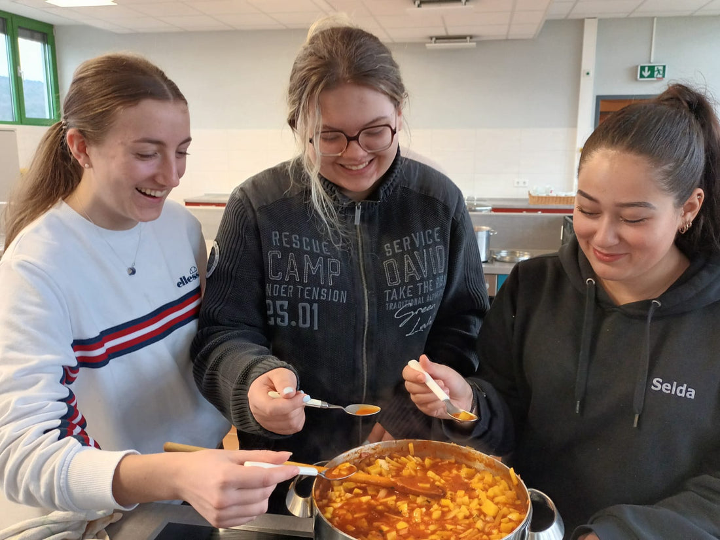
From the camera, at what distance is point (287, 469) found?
2.81ft

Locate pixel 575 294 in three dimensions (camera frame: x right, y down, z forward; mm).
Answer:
(478, 54, 1242)

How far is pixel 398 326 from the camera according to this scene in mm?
1429

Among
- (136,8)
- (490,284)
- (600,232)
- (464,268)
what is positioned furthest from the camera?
(136,8)

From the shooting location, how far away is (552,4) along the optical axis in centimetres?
527

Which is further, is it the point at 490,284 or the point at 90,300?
the point at 490,284

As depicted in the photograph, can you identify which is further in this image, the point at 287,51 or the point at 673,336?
the point at 287,51

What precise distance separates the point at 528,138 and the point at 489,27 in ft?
4.58

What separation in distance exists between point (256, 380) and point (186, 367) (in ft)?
1.03

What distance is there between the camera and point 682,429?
3.48ft

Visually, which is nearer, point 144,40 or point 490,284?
point 490,284

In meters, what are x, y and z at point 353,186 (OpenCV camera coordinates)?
(-0.01, -0.19, 1.30)

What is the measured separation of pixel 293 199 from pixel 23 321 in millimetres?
642

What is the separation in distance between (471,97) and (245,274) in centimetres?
595

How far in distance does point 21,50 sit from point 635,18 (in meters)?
7.17

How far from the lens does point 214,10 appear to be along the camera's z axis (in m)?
5.77

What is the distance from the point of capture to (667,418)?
3.51 ft

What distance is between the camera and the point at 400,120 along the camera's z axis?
1.34 meters

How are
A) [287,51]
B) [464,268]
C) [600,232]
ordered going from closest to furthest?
1. [600,232]
2. [464,268]
3. [287,51]

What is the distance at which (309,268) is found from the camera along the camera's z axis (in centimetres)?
138

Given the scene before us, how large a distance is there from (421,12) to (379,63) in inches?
181

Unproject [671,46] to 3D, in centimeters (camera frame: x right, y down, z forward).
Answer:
(345, -247, 621)

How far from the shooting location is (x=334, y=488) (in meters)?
1.08
